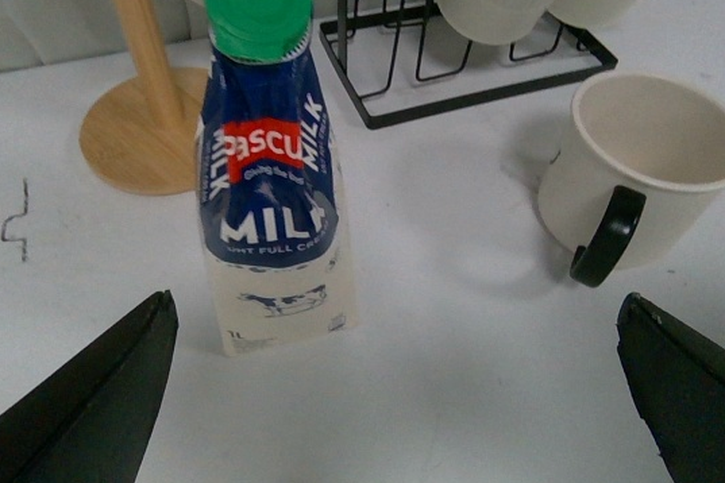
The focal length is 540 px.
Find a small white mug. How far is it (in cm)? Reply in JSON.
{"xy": [651, 149], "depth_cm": 34.4}
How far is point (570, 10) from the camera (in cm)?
38.6
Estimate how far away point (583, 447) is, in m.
0.27
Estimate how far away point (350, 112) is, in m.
0.42
